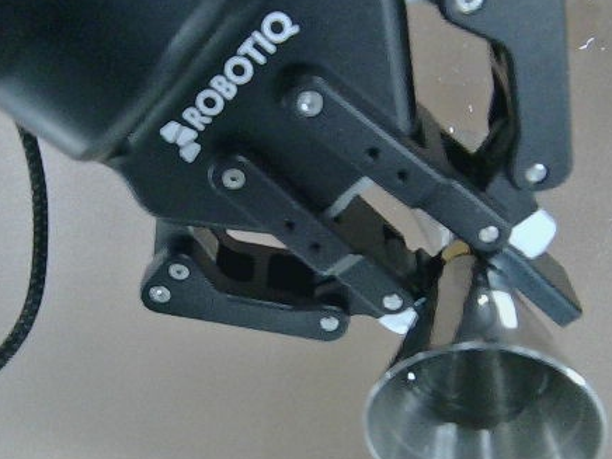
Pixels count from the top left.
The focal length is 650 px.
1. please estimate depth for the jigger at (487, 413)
Roughly 0.158 meters
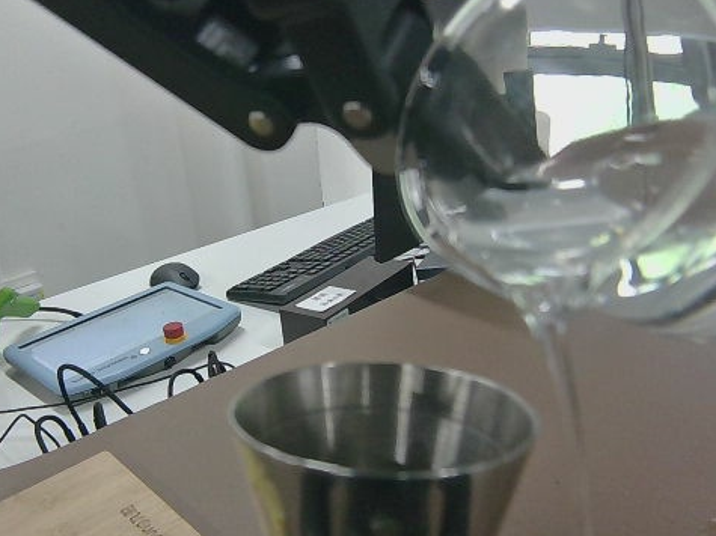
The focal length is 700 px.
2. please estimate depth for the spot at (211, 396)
Roughly 0.674 meters
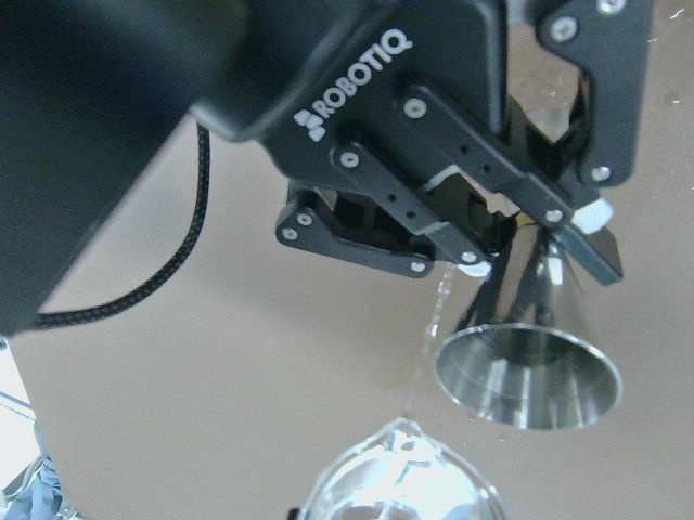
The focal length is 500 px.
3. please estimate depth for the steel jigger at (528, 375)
Roughly 0.155 meters
